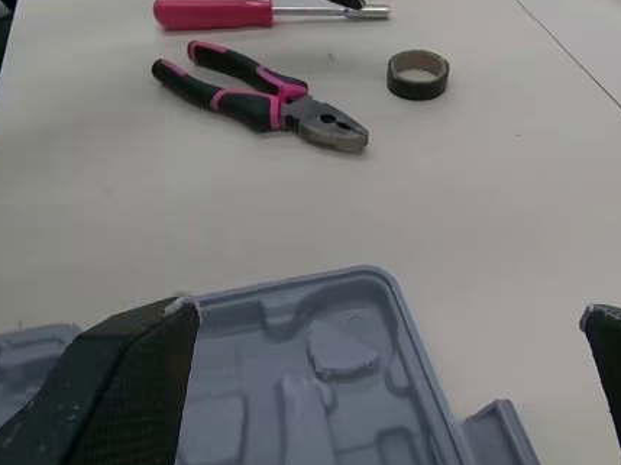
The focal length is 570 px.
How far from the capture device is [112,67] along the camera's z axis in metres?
0.397

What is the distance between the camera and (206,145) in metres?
0.336

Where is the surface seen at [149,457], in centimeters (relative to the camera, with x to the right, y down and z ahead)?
(-2.1, 3.0, 7.5)

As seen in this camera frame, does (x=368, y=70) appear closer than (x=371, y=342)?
No

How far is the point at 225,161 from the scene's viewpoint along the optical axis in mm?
325

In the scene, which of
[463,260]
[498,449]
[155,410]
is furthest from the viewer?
[463,260]

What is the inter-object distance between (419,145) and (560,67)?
5.41 inches

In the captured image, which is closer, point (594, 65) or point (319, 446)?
point (319, 446)

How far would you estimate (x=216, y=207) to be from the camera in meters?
0.300

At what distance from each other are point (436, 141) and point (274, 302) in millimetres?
157

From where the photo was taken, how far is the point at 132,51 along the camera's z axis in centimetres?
41.1

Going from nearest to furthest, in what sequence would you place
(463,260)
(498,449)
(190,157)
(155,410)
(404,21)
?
(155,410) < (498,449) < (463,260) < (190,157) < (404,21)

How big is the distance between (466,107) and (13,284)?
0.888 ft

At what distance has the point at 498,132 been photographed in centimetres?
33.8

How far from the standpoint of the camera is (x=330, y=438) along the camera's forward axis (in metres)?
0.194

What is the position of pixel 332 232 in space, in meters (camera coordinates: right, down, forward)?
(0.011, 0.001, 0.285)

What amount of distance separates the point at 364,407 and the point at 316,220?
10.9cm

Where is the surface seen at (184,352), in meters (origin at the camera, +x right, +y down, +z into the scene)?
(-0.021, 0.020, 0.093)

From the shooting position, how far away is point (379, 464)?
0.642 feet

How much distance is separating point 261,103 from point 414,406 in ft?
0.654

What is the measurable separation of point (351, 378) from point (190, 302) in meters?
0.131

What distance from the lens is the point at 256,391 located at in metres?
0.220
